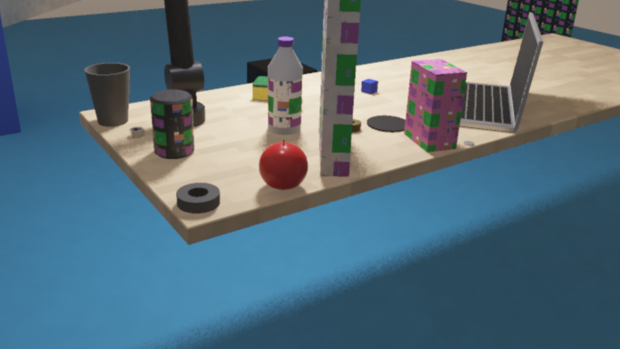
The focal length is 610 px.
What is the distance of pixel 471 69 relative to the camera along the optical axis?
1.701 m

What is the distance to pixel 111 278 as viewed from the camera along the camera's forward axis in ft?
6.110

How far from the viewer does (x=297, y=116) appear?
122.3 cm

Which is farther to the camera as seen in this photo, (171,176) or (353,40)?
(171,176)

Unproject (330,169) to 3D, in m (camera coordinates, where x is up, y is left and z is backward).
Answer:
(0.009, -0.036, -1.057)

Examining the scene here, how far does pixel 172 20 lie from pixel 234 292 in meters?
0.913

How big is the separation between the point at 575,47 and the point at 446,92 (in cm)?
106.2

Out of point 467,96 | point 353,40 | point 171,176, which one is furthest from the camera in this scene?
point 467,96

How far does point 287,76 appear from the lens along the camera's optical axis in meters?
1.175

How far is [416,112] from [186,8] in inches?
19.30

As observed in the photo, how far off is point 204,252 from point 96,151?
982mm

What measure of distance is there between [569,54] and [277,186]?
128.8 cm

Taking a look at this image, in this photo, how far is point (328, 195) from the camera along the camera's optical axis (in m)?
1.029

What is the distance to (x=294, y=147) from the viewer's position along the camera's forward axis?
98.9 centimetres

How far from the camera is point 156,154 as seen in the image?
1.110m

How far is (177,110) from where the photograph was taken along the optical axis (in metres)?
1.065

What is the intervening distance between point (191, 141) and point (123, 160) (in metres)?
0.124

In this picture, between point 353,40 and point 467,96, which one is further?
point 467,96

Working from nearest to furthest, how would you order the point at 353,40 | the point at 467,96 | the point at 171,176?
the point at 353,40
the point at 171,176
the point at 467,96

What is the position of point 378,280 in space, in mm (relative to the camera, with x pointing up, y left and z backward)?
(-326, -210, -1904)

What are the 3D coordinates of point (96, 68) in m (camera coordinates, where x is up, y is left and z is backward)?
(0.216, 0.435, -1.240)

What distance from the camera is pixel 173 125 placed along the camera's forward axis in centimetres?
107.4
